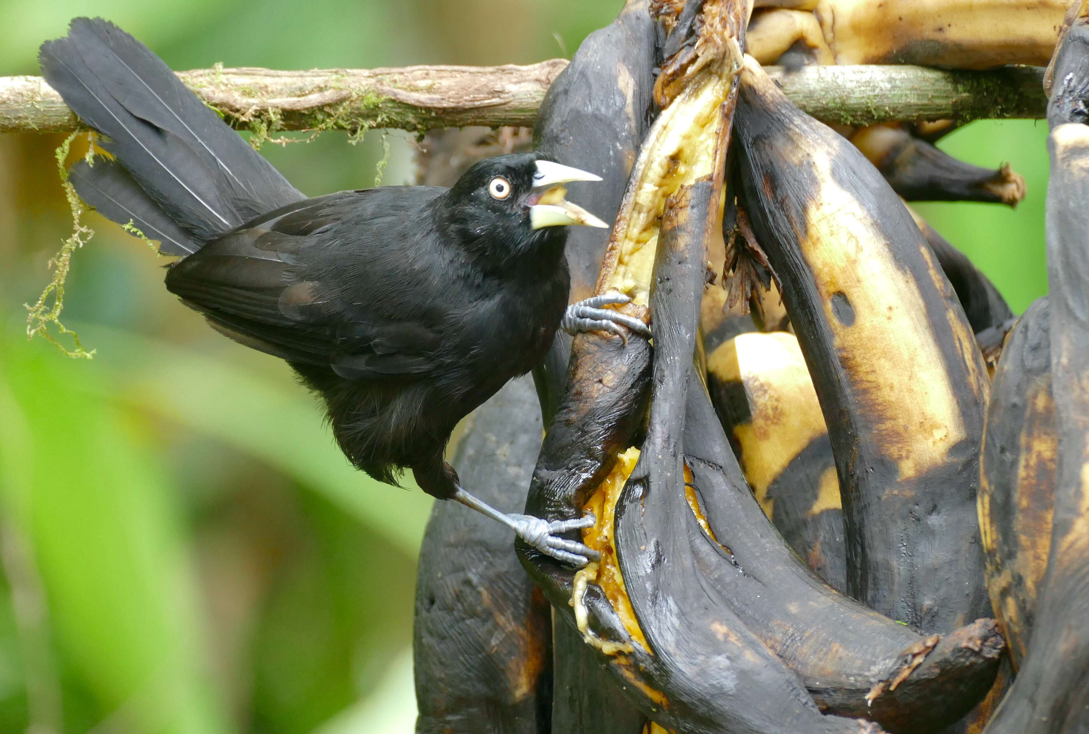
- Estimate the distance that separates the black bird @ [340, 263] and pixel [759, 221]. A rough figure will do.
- 6 in
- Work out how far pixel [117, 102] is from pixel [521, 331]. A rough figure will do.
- 6 in
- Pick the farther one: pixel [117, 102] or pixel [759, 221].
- pixel [117, 102]
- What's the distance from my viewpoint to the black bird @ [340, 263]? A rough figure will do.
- 18 in
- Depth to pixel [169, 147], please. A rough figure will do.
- 18 in
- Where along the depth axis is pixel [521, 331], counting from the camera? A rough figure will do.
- 17 in
